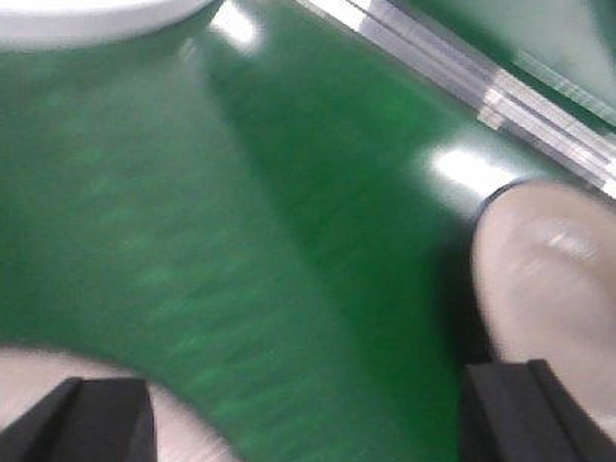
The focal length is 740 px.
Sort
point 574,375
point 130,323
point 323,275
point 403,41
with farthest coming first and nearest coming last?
1. point 403,41
2. point 574,375
3. point 323,275
4. point 130,323

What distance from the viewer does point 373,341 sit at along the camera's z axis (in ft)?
1.49

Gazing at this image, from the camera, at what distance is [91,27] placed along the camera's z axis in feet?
1.38

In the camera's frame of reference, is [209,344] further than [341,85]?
No

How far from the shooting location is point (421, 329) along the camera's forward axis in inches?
18.83

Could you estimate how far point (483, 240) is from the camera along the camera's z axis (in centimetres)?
49.4

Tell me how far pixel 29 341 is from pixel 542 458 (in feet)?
0.97

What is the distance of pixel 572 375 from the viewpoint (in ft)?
1.68

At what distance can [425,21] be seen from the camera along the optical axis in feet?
2.18

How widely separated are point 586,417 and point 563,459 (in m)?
0.01

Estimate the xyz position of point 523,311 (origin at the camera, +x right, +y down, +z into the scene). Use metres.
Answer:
(0.147, 0.056, 0.513)

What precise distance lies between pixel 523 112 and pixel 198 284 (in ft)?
1.30

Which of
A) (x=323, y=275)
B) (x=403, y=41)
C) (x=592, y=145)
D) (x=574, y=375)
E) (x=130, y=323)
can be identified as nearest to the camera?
(x=130, y=323)

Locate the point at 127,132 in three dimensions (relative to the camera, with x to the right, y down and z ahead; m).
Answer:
(-0.104, -0.057, 0.428)

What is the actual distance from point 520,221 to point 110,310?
30.0cm

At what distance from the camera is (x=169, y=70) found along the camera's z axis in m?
0.47

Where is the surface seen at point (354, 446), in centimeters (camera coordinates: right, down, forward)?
(2.5, 11.9, 41.1)

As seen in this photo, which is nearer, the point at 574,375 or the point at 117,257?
the point at 117,257

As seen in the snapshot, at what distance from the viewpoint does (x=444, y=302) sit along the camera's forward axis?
0.50m

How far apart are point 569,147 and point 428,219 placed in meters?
0.23

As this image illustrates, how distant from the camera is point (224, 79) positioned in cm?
49.0

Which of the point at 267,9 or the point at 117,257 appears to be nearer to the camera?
the point at 117,257

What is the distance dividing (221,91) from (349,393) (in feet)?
0.68
